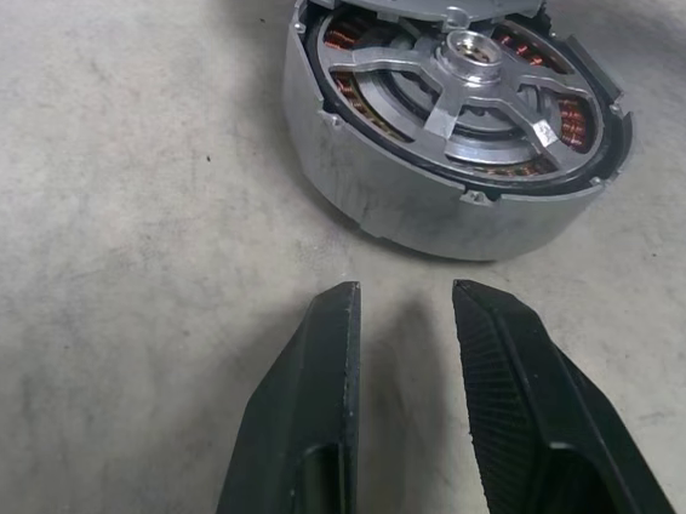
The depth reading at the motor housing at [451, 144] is 10 centimetres.
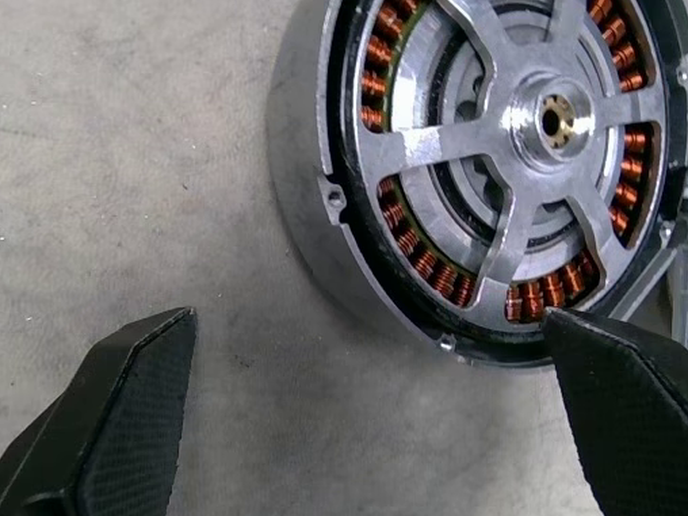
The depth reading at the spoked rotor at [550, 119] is 11 centimetres.
